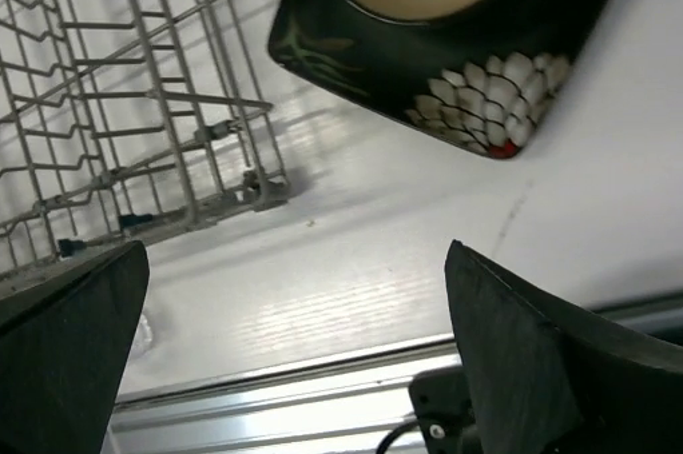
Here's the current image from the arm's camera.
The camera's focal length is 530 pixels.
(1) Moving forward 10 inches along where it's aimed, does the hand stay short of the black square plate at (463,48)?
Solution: no
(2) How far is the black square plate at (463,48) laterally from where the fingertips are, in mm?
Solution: right 95 millimeters
